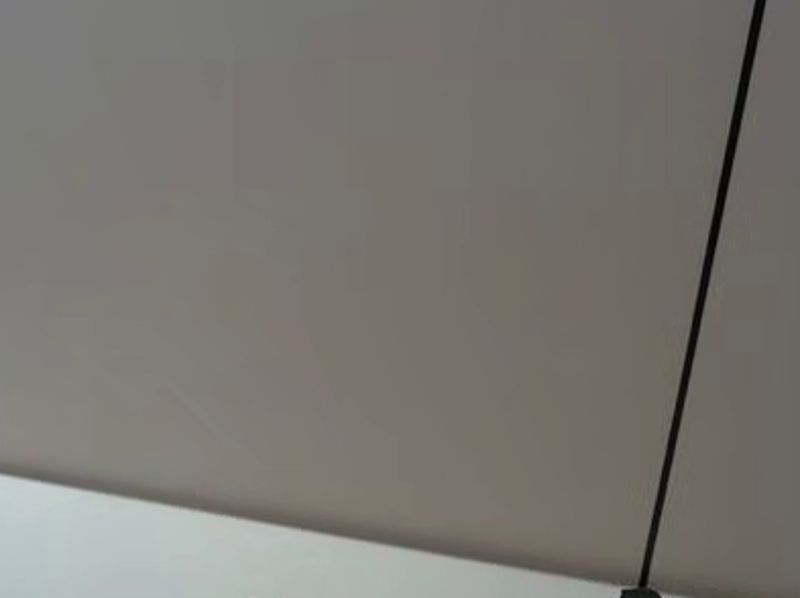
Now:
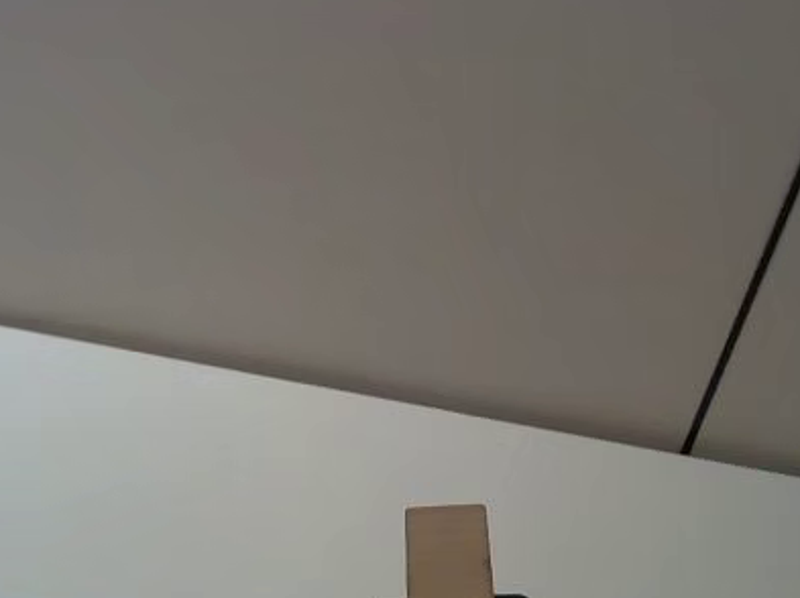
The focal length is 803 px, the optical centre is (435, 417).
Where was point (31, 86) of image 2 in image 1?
[111, 299]
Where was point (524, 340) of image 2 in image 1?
[493, 490]
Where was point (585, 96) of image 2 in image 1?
[522, 295]
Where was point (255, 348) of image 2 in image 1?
[273, 502]
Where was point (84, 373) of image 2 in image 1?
[131, 521]
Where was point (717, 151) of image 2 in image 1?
[628, 332]
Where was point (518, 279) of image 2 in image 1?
[483, 439]
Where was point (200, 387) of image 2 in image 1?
[225, 533]
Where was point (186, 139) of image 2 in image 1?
[223, 335]
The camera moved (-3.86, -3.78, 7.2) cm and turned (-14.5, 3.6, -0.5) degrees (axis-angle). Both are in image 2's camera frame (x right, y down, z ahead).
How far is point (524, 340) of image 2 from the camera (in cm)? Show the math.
Same point in image 1: (493, 490)
Lens distortion: small
With the camera's turn undone = (493, 490) rotated by (14.5, -3.6, 0.5) degrees = (443, 286)
Shift in x = 443 - 524 = -81 px
Pixels from centre = 443 - 435 = 8 px
Depth = (focal length * move right - pixels from centre * move ahead) / shift = (803 * (-3.86) - 8 * 7.2) / (-81) = (-3099.58 - 57.6) / (-81) = -3157.18 / (-81) = 39.0 cm
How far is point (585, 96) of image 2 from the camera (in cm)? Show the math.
Same point in image 1: (522, 295)
Lens distortion: small
With the camera's turn undone = (522, 295) rotated by (14.5, -3.6, 0.5) degrees = (478, 76)
Shift in x = 478 - 585 = -107 px
Pixels from centre = 478 - 435 = 43 px
Depth = (focal length * move right - pixels from centre * move ahead) / shift = (803 * (-3.86) - 43 * 7.2) / (-107) = (-3099.58 - 309.6) / (-107) = -3409.18 / (-107) = 31.9 cm
